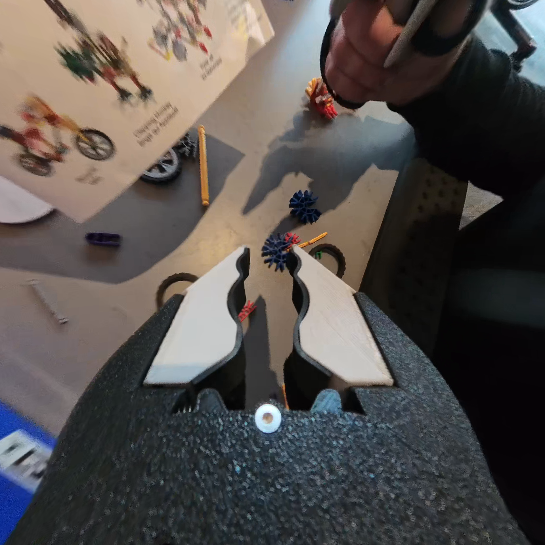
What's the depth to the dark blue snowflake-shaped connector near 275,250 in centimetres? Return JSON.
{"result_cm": 23.2}
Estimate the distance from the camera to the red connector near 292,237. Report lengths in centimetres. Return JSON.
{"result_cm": 24.0}
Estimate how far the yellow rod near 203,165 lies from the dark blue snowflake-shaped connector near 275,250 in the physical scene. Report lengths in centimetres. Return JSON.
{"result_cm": 11.1}
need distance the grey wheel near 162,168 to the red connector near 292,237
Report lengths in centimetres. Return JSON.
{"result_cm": 14.1}
